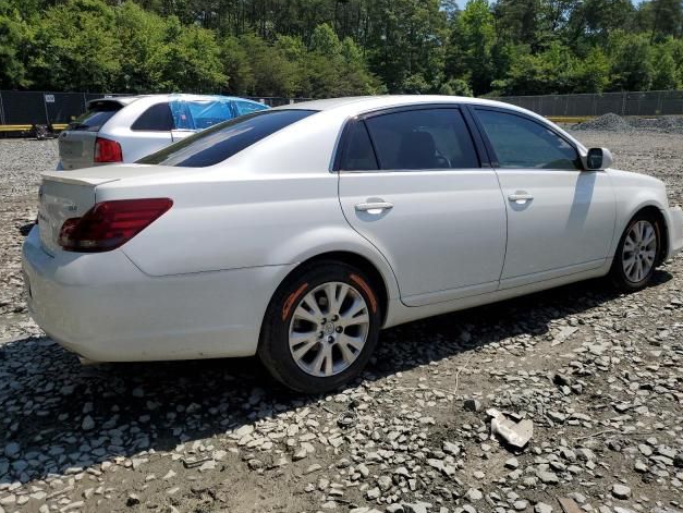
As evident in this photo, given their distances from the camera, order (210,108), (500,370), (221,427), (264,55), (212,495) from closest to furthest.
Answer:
(212,495), (221,427), (500,370), (210,108), (264,55)

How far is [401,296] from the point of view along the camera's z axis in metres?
3.48

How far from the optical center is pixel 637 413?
3.11 meters

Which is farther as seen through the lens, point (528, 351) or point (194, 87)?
point (194, 87)

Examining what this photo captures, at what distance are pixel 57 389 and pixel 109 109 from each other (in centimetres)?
509

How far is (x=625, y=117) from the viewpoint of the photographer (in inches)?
1848

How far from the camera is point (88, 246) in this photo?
2685 mm

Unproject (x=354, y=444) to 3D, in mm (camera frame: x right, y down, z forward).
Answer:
(65, 943, 2848)

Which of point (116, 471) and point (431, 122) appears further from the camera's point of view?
point (431, 122)

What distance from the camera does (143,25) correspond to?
46429 mm

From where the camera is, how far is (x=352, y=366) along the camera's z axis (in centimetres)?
335

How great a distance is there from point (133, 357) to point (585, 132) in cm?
3800

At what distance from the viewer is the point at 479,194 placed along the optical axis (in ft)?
12.3

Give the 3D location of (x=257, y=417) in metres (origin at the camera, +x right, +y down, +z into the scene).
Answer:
(-0.45, 0.87, 3.09)

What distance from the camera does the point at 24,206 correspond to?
9.00 metres

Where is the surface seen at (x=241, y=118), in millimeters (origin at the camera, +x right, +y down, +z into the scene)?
(-702, -969, 3980)

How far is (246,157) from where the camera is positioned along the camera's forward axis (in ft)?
10.1

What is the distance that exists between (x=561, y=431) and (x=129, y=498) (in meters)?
2.12

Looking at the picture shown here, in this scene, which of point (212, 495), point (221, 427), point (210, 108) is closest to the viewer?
point (212, 495)

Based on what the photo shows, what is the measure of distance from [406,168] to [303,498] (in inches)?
78.8

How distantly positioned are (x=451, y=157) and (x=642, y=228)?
2227mm

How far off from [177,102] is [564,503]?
22.1 feet

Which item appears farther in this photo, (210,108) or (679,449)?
(210,108)
